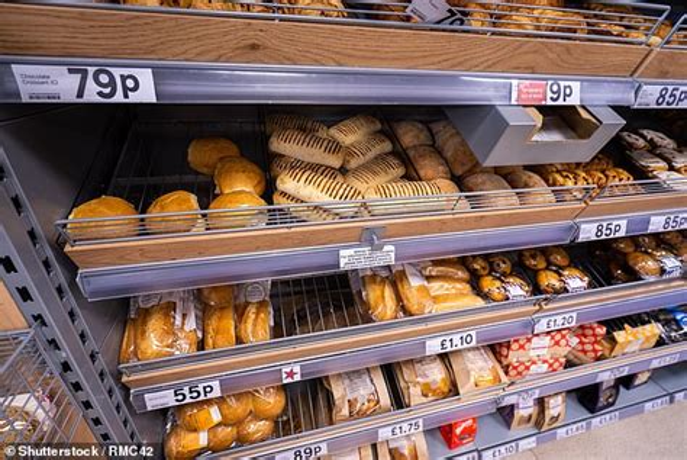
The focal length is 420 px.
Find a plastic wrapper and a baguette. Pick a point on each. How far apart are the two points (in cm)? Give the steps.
Plastic wrapper: at (423, 379), depth ≈ 102.0 cm
Baguette: at (319, 190), depth ≈ 74.1 cm
Difference across the image ≈ 49.3 cm
Depth difference = 102.0 − 74.1 = 27.9 cm
Straight-line distance = √(difference across the image² + depth difference²) = √(49.3² + 27.9²) = 56.6 cm
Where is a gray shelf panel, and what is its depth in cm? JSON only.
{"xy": [303, 261], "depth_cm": 69.6}
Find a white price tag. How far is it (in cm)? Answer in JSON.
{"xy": [84, 83], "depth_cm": 49.9}
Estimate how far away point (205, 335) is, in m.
0.81
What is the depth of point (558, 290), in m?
0.99
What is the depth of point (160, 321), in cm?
77.0
